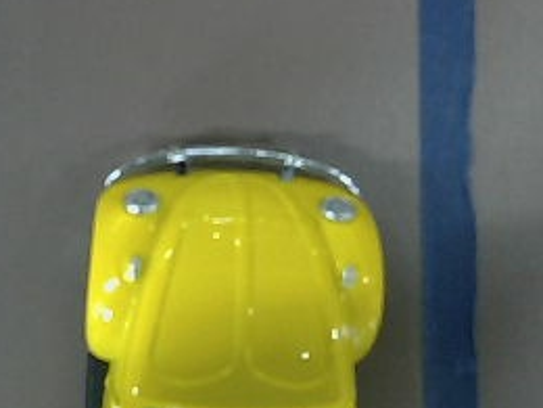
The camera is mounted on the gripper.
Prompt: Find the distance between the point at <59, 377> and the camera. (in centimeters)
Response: 17.3 cm or so.

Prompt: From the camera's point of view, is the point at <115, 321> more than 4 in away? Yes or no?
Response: yes

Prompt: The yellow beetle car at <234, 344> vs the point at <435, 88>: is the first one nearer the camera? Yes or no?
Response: yes

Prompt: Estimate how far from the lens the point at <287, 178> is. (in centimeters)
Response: Somewhere near 16.3 cm.

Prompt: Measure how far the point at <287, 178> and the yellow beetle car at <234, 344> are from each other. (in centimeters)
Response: 3.1 cm

